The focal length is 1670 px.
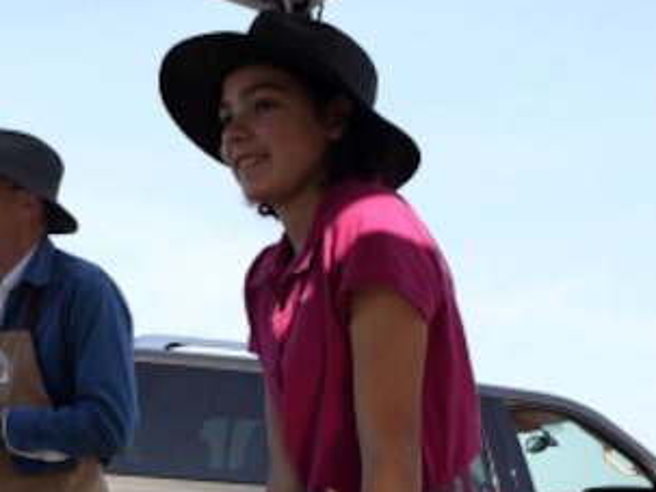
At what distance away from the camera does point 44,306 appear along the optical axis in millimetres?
4613

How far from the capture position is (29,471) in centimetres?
452

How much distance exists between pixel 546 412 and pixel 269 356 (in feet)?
20.0

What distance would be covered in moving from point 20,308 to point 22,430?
0.43 meters

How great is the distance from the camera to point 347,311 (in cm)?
279

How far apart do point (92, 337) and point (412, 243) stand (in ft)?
6.31

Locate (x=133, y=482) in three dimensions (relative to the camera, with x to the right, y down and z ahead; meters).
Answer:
(-0.89, 1.08, 7.59)

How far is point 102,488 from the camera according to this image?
4.69 m

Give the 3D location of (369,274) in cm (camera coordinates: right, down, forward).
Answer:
(7, 5, 271)

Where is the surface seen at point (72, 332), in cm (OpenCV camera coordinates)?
(-70, 24, 454)

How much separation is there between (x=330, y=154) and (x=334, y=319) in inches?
14.8

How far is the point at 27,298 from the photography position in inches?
183

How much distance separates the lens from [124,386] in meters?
4.49

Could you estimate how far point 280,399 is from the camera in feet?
9.75

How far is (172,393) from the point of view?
7794 mm

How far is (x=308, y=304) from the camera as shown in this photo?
9.37 ft

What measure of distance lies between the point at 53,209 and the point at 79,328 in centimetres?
55

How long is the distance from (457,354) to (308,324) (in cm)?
27
